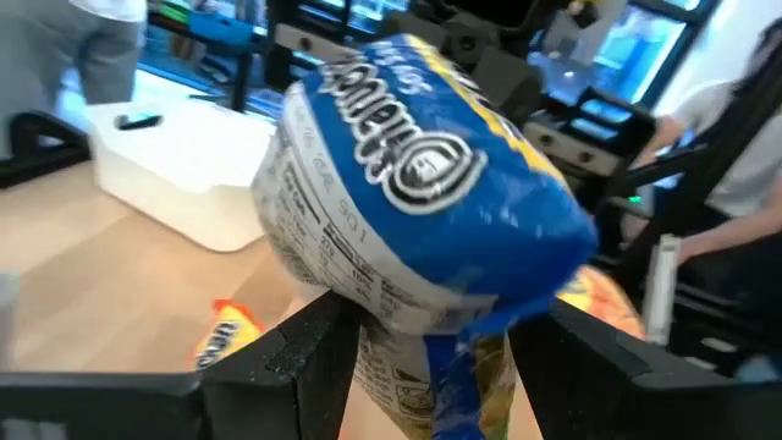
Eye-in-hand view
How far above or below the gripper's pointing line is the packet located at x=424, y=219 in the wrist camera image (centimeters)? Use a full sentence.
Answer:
In the end effector frame, the vertical misalignment between the approach axis and the packet located at x=424, y=219 is 3.2 cm up.
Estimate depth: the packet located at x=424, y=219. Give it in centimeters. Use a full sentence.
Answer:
The packet located at x=424, y=219 sits 7.0 cm from the camera.
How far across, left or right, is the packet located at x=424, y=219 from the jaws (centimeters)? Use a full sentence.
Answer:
To be in line with the packet located at x=424, y=219, the fingertips should slide 0.5 cm to the left.
